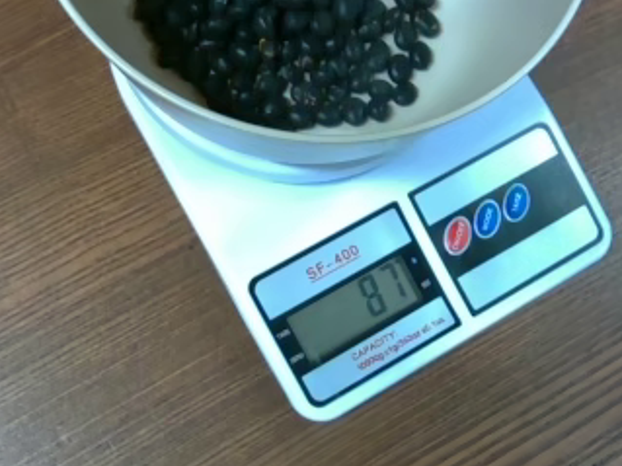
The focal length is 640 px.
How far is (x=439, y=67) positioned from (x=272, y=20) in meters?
0.065

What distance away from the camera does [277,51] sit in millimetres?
228

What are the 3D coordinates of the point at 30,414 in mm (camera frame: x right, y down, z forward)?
(-111, 71, 241)

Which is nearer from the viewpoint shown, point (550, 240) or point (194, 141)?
point (194, 141)

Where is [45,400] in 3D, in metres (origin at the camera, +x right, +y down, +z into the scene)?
(-0.105, 0.066, 0.242)

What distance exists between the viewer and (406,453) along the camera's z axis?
0.834 ft

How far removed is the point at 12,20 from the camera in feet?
0.905

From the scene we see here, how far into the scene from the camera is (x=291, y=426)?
251mm

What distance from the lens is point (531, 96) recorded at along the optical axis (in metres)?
0.269

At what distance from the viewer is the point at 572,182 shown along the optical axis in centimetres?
26.7

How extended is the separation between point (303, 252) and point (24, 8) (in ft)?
0.539

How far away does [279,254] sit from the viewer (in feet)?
0.796

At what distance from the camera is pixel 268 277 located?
24.1cm

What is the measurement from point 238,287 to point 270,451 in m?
0.068

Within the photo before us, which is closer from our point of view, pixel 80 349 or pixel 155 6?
pixel 155 6

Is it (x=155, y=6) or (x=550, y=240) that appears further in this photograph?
(x=550, y=240)

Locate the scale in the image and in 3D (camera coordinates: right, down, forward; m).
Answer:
[424, 297], at (0.044, 0.026, 0.250)

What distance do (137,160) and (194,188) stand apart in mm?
40
